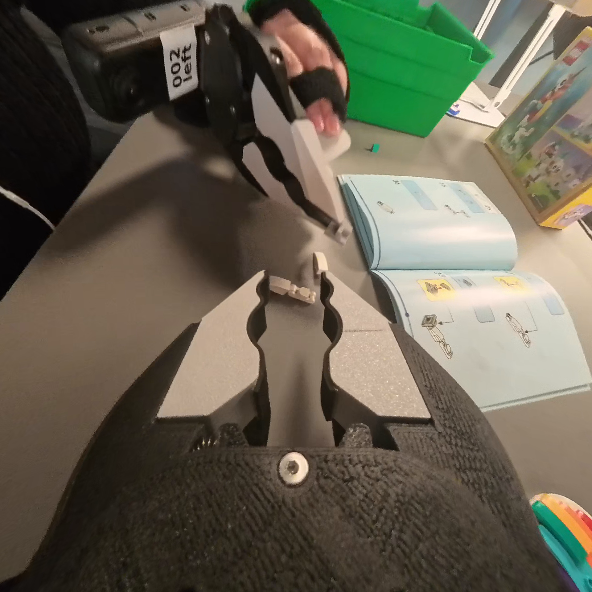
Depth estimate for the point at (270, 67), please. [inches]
Around 5.5 inches.
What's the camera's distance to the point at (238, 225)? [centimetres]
21.0 centimetres.
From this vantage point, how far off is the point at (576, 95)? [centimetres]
I'd say 30.2 centimetres.
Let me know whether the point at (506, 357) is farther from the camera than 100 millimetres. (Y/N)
Y
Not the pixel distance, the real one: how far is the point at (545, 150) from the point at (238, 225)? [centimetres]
Estimated: 41.6 centimetres.
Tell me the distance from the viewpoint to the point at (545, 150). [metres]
Depth: 0.326 metres.
